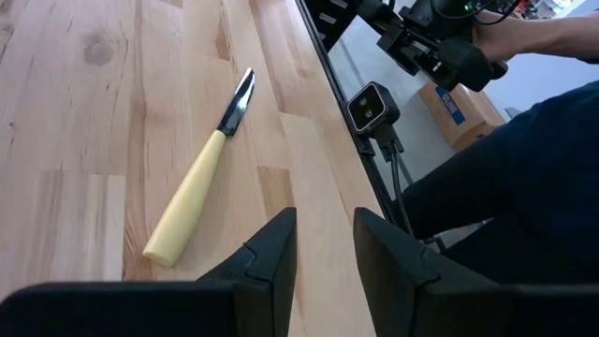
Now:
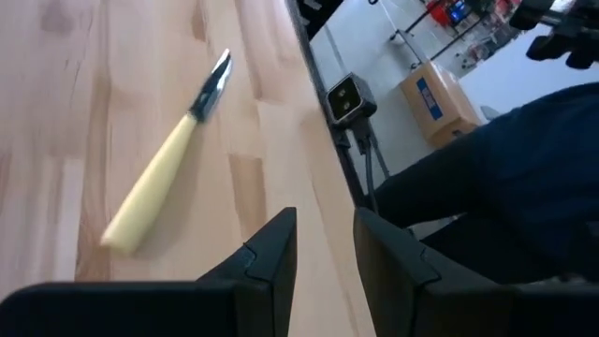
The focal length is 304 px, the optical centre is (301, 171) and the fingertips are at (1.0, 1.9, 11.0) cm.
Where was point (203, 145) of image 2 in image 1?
[233, 159]
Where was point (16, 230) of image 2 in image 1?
[69, 245]
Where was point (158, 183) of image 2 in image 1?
[193, 197]
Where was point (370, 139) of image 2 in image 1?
[394, 145]
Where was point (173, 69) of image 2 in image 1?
[201, 88]
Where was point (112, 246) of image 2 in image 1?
[154, 259]
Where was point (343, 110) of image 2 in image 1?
[366, 119]
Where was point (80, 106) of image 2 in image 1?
[119, 126]
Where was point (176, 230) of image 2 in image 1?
[211, 242]
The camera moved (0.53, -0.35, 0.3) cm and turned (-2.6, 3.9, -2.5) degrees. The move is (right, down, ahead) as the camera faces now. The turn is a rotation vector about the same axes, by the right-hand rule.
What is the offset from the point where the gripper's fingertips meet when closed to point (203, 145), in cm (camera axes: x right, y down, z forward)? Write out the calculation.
Same point in image 1: (233, 159)
Lens distortion: small
Without the rotation = (233, 159) rotated by (2.6, -3.9, 2.5) degrees = (212, 141)
Shift in x = 212 − 203 = 9 px, too small to triangulate
Depth by eye ≈ 23.0 cm
Right of the camera = (x − centre x) × depth ÷ focal length = (203 − 301) × 23.0 ÷ 304 = -7.4 cm
Down from the camera = (y − centre y) × depth ÷ focal length = (145 − 171) × 23.0 ÷ 304 = -2.0 cm
Offset = (right, down, depth) − fingertips = (-7.4, -2.0, 23.0) − (1.0, 1.9, 11.0) = (-8.4, -3.9, 12.0) cm
If I closed now, would that point be between the fingertips? no
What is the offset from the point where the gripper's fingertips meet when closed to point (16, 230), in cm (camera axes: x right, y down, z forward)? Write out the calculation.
Same point in image 1: (69, 245)
Lens distortion: small
Without the rotation = (69, 245) rotated by (2.6, -3.9, 2.5) degrees = (34, 223)
Shift in x = 34 − 16 = 18 px
Pixels from centre = 34 − 301 = -267 px
Depth = (focal length × move right − pixels from centre × move ahead) ÷ shift = (304 × 0.53 − (-267) × 0.3) ÷ 18 = (161.12 − (-80.1)) ÷ 18 = 241.22 ÷ 18 = 13.4 cm
Right of the camera = (x − centre x) × depth ÷ focal length = (16 − 301) × 13.4 ÷ 304 = -12.6 cm
Down from the camera = (y − centre y) × depth ÷ focal length = (230 − 171) × 13.4 ÷ 304 = 2.6 cm
Offset = (right, down, depth) − fingertips = (-12.6, 2.6, 13.4) − (1.0, 1.9, 11.0) = (-13.6, 0.7, 2.4) cm
If I closed now, would that point be between the fingertips? no
